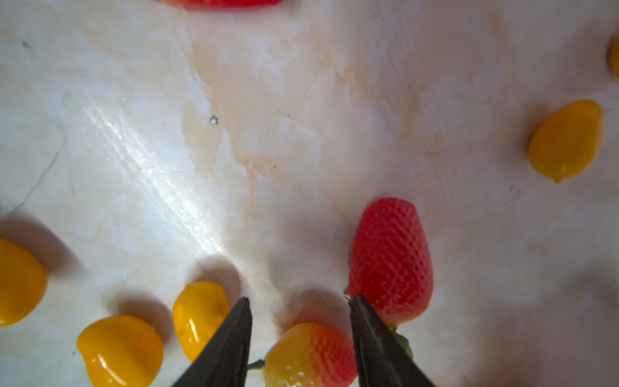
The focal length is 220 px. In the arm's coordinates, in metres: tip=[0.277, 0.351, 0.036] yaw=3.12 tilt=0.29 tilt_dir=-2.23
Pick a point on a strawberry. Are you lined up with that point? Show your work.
Strawberry: pixel (390, 276)
Spot straight below the gripper: (295, 276)
Gap right in the picture ≈ 0.038 m
Gap up in the picture ≈ 0.014 m
Picture right, in the arm's axes = (cos(yaw), sin(yaw)) = (cos(3.12), sin(3.12)) = (-1.000, 0.022)
Picture up, in the arm's axes = (-sin(yaw), cos(yaw)) = (-0.022, -1.000)
Move = gap right · picture right + gap up · picture up = 0.038 · (-1.000, 0.022) + 0.014 · (-0.022, -1.000) = (-0.038, -0.013) m
New position = tip + move = (0.277, 0.351) + (-0.038, -0.013) = (0.239, 0.338) m
Distance to move = √((-0.038)² + (-0.013)²) = 0.040 m
Lined up (within 0.02 m)? 0.040 ≥ 0.02, so no
